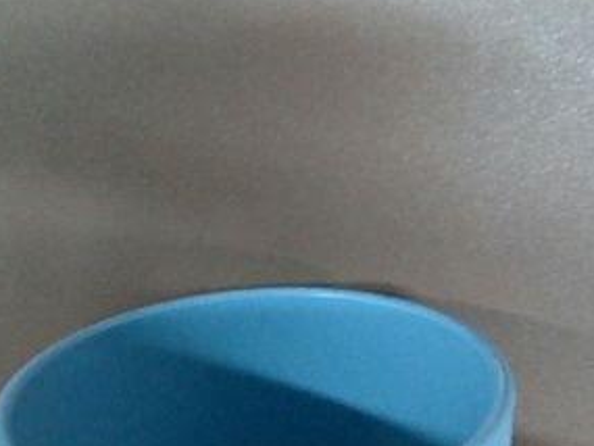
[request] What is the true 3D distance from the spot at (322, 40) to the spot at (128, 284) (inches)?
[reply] ~2.3 inches.
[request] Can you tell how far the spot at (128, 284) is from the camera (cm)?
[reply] ~15.7 centimetres.
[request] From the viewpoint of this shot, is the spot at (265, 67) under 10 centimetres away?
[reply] No.
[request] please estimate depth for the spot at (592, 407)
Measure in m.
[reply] ~0.154 metres.
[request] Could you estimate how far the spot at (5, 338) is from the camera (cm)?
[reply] ~16.0 centimetres.
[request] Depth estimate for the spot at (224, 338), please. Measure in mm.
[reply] ~148 millimetres.
